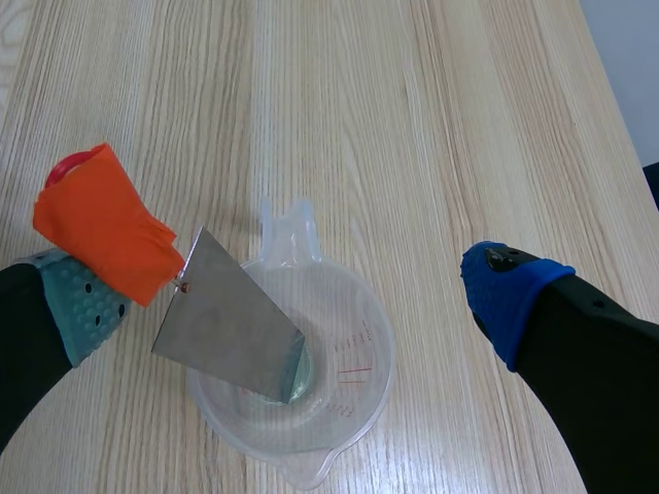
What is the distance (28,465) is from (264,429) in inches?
4.84

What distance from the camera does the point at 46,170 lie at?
265mm

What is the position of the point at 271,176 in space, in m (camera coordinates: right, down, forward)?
(-0.048, -0.051, 0.303)

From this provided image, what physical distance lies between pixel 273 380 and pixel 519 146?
309 millimetres

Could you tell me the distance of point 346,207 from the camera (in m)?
0.31

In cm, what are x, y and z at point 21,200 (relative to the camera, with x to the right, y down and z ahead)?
(-20.2, -2.9, 25.5)

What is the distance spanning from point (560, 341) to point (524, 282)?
0.045 feet

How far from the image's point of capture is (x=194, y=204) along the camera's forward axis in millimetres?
281

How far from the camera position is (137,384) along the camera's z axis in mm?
234

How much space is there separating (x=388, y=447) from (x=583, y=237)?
252mm

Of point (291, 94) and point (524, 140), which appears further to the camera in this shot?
point (524, 140)

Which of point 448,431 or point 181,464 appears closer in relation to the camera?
point 181,464

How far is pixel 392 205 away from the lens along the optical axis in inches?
12.60

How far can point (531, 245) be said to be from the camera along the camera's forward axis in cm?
33.9

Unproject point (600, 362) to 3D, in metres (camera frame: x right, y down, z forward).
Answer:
(0.045, 0.020, 0.068)

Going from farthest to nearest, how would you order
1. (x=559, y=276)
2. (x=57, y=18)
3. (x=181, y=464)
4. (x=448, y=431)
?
(x=57, y=18)
(x=448, y=431)
(x=181, y=464)
(x=559, y=276)

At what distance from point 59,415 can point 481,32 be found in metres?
0.49

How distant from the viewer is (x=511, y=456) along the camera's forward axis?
0.27m

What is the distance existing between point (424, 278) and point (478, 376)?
0.08m

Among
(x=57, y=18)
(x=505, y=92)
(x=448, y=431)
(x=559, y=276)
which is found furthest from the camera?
(x=505, y=92)

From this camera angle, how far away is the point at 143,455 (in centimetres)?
22.3

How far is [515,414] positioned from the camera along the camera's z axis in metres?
0.28

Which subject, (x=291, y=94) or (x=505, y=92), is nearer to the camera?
(x=291, y=94)
